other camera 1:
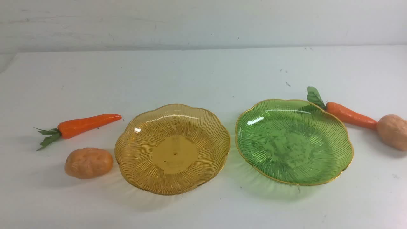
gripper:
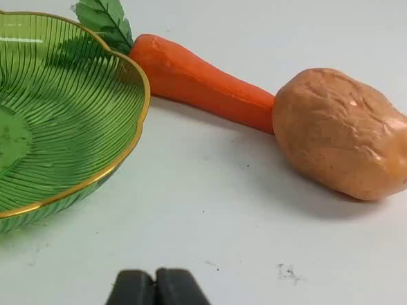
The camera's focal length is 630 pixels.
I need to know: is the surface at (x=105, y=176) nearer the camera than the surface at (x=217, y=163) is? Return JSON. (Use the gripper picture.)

{"answer": true}

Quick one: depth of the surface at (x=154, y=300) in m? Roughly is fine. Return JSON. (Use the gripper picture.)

{"answer_m": 0.10}

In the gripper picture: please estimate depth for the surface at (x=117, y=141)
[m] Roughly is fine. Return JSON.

{"answer_m": 0.37}

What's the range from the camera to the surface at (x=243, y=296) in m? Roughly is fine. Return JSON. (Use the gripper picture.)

{"answer_m": 0.32}

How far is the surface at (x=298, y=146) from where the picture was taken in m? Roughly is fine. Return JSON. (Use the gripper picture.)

{"answer_m": 0.39}

